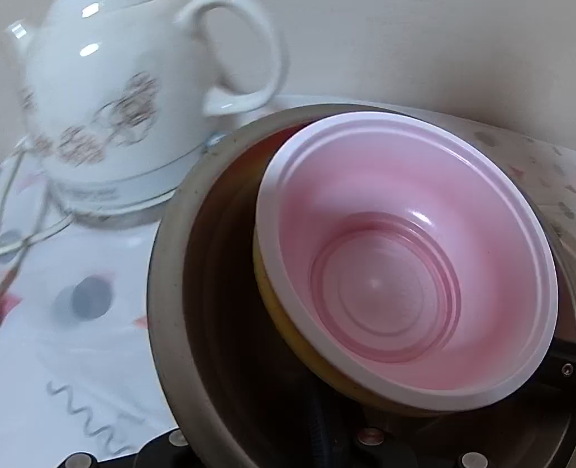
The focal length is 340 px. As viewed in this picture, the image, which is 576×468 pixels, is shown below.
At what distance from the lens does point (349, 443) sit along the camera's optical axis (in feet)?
0.23

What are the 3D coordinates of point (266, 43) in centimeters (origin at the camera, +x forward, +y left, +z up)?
(18.4, 1.1, 11.5)

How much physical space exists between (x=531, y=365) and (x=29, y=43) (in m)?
0.31

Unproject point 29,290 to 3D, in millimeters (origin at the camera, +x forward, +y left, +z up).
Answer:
(188, 180, -33)

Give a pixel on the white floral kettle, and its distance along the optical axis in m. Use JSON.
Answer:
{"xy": [118, 114], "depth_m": 0.173}

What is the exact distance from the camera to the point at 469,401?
72 mm

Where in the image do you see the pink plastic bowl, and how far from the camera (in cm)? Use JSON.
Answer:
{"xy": [409, 276], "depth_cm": 13.9}

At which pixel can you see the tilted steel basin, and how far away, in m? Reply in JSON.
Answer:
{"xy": [186, 337], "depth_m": 0.084}

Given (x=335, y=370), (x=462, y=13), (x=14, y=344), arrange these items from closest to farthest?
(x=335, y=370), (x=14, y=344), (x=462, y=13)

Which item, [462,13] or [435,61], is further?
[435,61]

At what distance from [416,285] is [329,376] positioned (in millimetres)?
74

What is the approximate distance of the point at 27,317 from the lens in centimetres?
17.5

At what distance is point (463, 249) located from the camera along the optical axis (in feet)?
0.44

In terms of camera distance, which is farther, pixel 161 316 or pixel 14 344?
pixel 14 344

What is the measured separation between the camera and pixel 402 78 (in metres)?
0.39

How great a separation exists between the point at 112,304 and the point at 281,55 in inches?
7.33

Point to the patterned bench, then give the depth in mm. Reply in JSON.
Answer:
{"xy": [41, 337], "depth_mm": 169}

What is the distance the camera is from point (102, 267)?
8.20 inches

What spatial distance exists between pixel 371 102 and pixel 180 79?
0.922 feet

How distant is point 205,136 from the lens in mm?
236

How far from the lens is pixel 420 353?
0.402 feet
